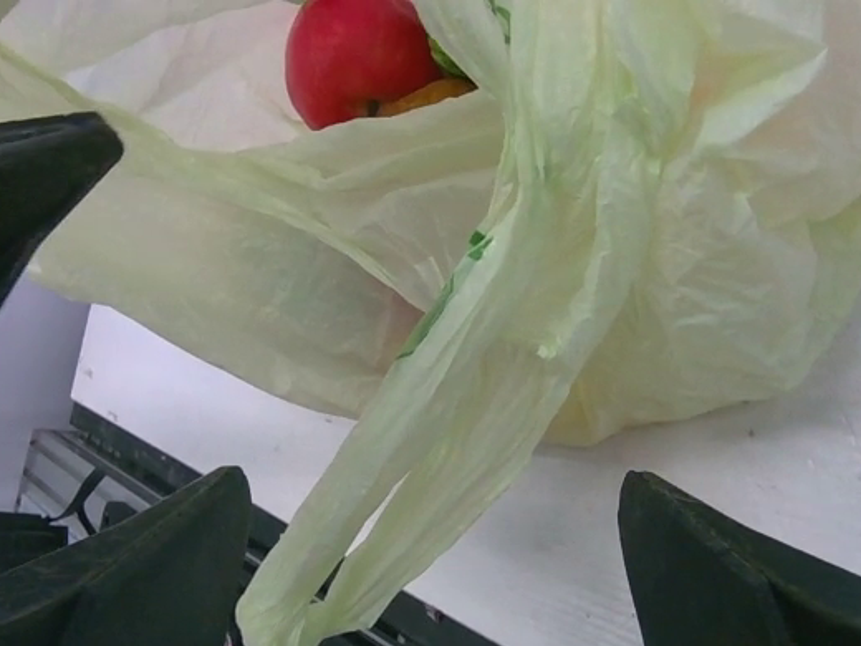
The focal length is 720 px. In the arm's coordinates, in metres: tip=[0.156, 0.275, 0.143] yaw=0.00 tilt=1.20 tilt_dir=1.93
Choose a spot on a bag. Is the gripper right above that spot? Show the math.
Bag: pixel (552, 260)
Going straight down, the gripper lands at: (707, 503)
Offset right in the picture ≈ 0.008 m, ignoring height (the point only appears left of the landing spot because of the viewpoint)
Offset up in the picture ≈ 0.057 m
Picture right, in the arm's axes = (cos(yaw), sin(yaw)) = (cos(0.00), sin(0.00)) = (1.000, 0.000)
Picture up, in the arm's axes = (-sin(yaw), cos(yaw)) = (0.000, 1.000)
Move = offset right · picture right + offset up · picture up = 0.008 · (1.000, 0.000) + 0.057 · (0.000, 1.000) = (0.008, 0.057) m
Goal = tip + move = (0.156, 0.275) + (0.008, 0.057) = (0.164, 0.332) m
Distance to move = √(0.008² + 0.057²) = 0.058 m
Lined up (within 0.02 m)? 0.058 ≥ 0.02, so no
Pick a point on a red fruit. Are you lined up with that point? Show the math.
Red fruit: pixel (361, 62)
Going straight down, the gripper lands at: (707, 503)
Offset right in the picture ≈ -0.117 m
Offset up in the picture ≈ 0.195 m
Picture right, in the arm's axes = (cos(yaw), sin(yaw)) = (cos(0.00), sin(0.00)) = (1.000, 0.000)
Picture up, in the arm's axes = (-sin(yaw), cos(yaw)) = (0.000, 1.000)
Move = offset right · picture right + offset up · picture up = -0.117 · (1.000, 0.000) + 0.195 · (0.000, 1.000) = (-0.117, 0.195) m
Goal = tip + move = (0.156, 0.275) + (-0.117, 0.195) = (0.039, 0.470) m
Distance to move = √((-0.117)² + 0.195²) = 0.227 m
Lined up (within 0.02 m)? 0.227 ≥ 0.02, so no
